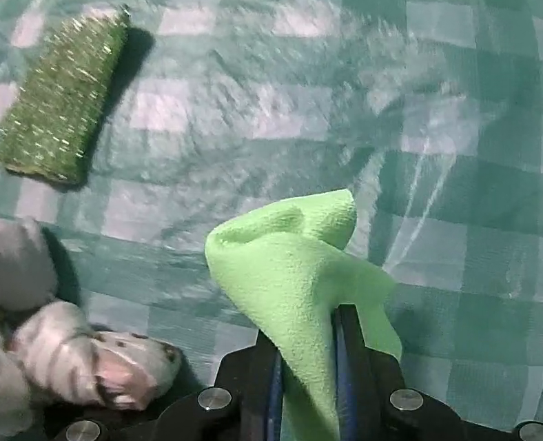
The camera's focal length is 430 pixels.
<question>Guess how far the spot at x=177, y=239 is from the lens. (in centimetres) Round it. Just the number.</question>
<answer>19</answer>
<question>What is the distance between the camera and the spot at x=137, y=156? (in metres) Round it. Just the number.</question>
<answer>0.21</answer>
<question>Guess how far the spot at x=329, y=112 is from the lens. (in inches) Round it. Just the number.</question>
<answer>8</answer>
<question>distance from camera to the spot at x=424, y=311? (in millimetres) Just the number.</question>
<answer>165</answer>
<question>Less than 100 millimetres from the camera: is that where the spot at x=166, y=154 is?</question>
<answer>no</answer>
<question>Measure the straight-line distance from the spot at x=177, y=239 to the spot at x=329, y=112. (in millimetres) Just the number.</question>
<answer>91</answer>
